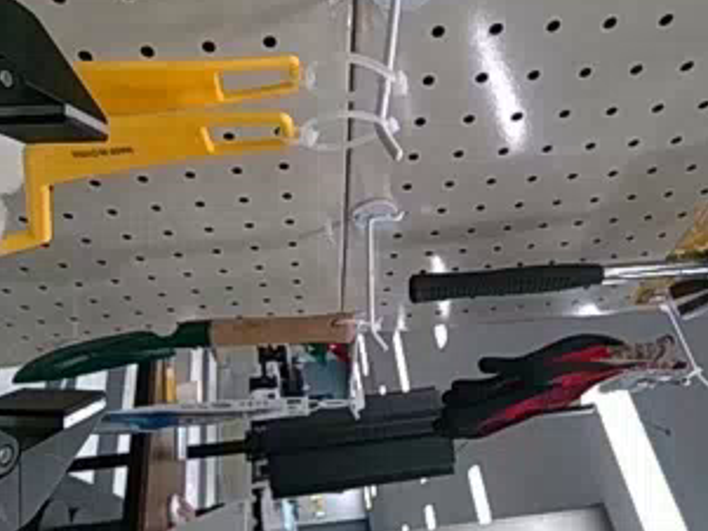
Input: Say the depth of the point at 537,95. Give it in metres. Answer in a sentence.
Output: The distance from the camera to the point at 537,95 is 0.30 m.
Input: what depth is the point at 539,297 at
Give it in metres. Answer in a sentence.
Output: The image puts the point at 539,297 at a depth of 0.53 m.
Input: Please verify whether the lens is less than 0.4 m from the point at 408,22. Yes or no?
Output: Yes
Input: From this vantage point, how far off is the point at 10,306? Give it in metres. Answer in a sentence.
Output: Looking through the camera, the point at 10,306 is about 0.42 m away.
